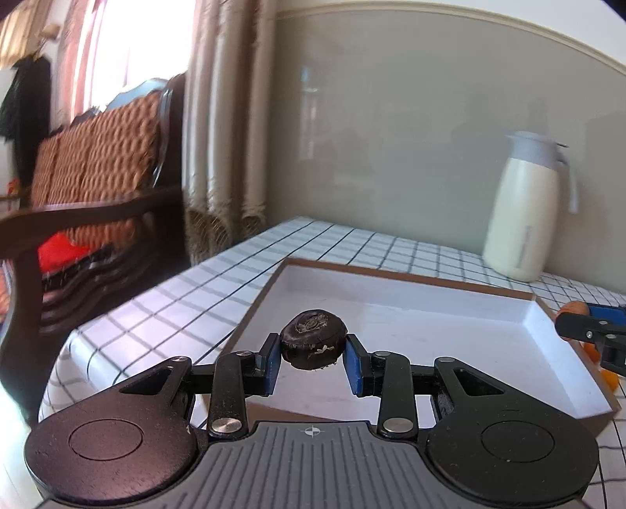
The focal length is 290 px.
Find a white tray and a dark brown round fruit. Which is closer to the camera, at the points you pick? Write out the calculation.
White tray: at (499, 331), depth ≈ 30.1 cm
Dark brown round fruit: at (313, 338), depth ≈ 13.2 cm
Compare the depths: 13.2 < 30.1
Closer: dark brown round fruit
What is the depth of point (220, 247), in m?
0.671
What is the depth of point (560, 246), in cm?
48.3
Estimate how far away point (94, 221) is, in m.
0.477
